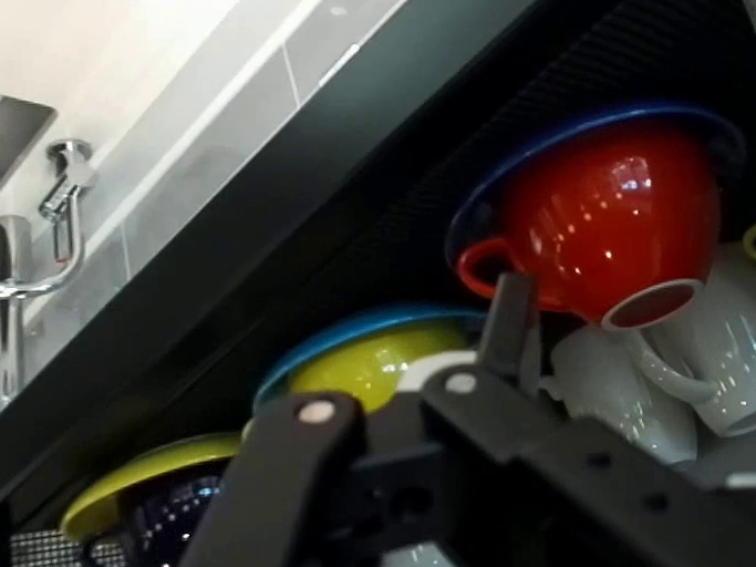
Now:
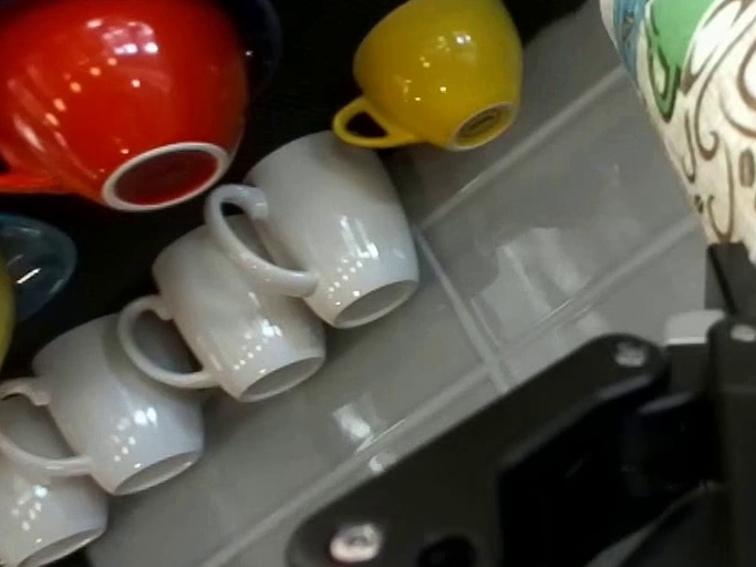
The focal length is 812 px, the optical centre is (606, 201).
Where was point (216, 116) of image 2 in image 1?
[694, 247]
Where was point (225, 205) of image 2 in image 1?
hidden
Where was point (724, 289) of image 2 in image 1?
on the gripper
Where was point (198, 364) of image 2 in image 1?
hidden
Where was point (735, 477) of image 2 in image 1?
on the gripper
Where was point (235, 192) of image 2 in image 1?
hidden
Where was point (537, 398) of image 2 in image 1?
on the gripper
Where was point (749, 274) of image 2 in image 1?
on the gripper
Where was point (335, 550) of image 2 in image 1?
on the gripper
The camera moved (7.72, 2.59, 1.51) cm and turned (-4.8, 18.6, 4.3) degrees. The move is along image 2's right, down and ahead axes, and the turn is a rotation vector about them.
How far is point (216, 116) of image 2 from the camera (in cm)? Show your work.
In image 1: (694, 247)
Lens distortion: small
Without the rotation = (694, 247) rotated by (4.8, -18.6, -4.3) degrees = (428, 182)
Parallax in x = 428 - 216 = 212 px
Pixels from centre = 428 - 606 = -178 px
Depth = (focal length × move right - pixels from centre × move ahead) / parallax = (812 × 7.72 - (-178) × 1.51) / 212 = (6268.64 - (-268.78)) / 212 = 6537.42 / 212 = 30.8 cm
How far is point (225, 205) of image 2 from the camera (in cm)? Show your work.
In image 1: hidden, so can't triangulate
Depth by eye ≈ 48.7 cm
